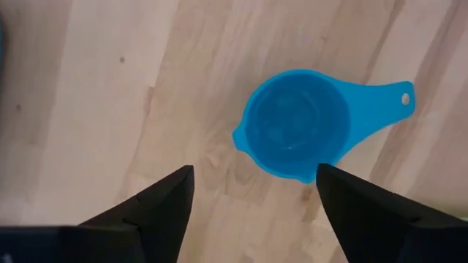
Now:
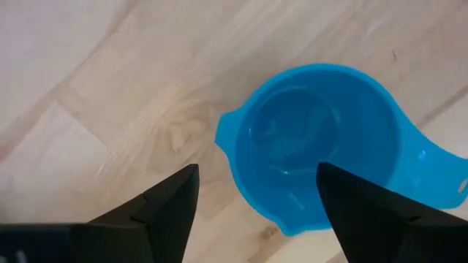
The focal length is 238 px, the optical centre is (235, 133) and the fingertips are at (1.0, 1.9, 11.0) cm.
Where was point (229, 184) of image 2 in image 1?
[261, 173]
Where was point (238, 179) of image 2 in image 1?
[263, 166]
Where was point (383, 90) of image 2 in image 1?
[321, 75]
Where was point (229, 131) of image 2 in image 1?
[241, 138]
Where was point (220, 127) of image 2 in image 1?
[235, 139]
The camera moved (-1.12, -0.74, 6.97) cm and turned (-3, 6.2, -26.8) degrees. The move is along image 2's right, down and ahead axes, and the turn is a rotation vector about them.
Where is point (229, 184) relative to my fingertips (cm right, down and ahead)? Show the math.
In image 1: (261, 173)
Lens distortion: small
Without the rotation = (261, 173) rotated by (3, -6.2, 26.8) degrees = (218, 162)
Shift in y = 162 − 184 = -22 px
Pixels from centre = 162 − 133 = 29 px
Depth = (focal length × move down − pixels from centre × move ahead) ÷ shift = (238 × (-0.74) − 29 × 6.97) ÷ (-22) = (-176.12 − 202.13) ÷ (-22) = -378.25 ÷ (-22) = 17.2 cm
Right of the camera = (x − centre x) × depth ÷ focal length = (229 − 235) × 17.2 ÷ 238 = -0.4 cm
Down from the camera = (y − centre y) × depth ÷ focal length = (184 − 133) × 17.2 ÷ 238 = 3.7 cm
From the fingertips = (right, down, depth) − fingertips = (-0.4, 3.7, 17.2) − (1.0, 1.9, 11.0) = (-1.4, 1.8, 6.2) cm
Is that point where the fingertips would close? no
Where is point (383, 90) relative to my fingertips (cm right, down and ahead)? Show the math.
In image 1: (321, 75)
Lens distortion: small
Without the rotation = (321, 75) rotated by (3, -6.2, 26.8) degrees = (313, 103)
Shift in x = 313 − 383 = -70 px
Pixels from centre = 313 − 235 = 78 px
Depth = (focal length × move right − pixels from centre × move ahead) ÷ shift = (238 × (-1.12) − 78 × 6.97) ÷ (-70) = (-266.56 − 543.66) ÷ (-70) = -810.22 ÷ (-70) = 11.6 cm
Right of the camera = (x − centre x) × depth ÷ focal length = (383 − 235) × 11.6 ÷ 238 = 7.2 cm
Down from the camera = (y − centre y) × depth ÷ focal length = (90 − 133) × 11.6 ÷ 238 = -2.1 cm
From the fingertips = (right, down, depth) − fingertips = (7.2, -2.1, 11.6) − (1.0, 1.9, 11.0) = (6.2, -4.0, 0.6) cm
Is that point where the fingertips would close? no
